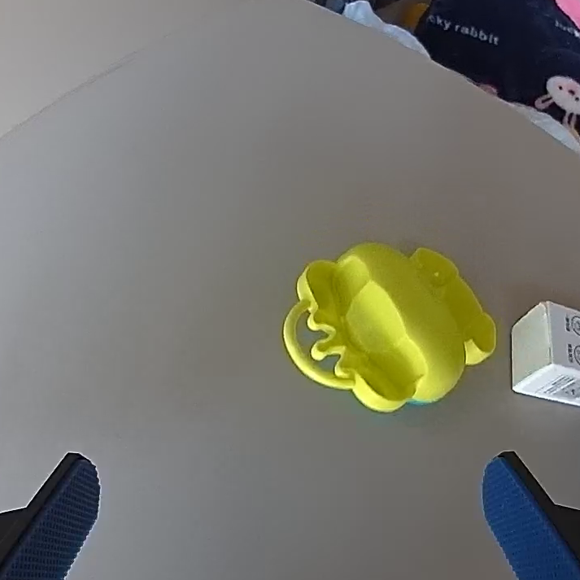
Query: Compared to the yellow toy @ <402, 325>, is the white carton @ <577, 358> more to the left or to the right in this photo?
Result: right
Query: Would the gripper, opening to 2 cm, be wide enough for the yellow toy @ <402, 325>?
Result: No.
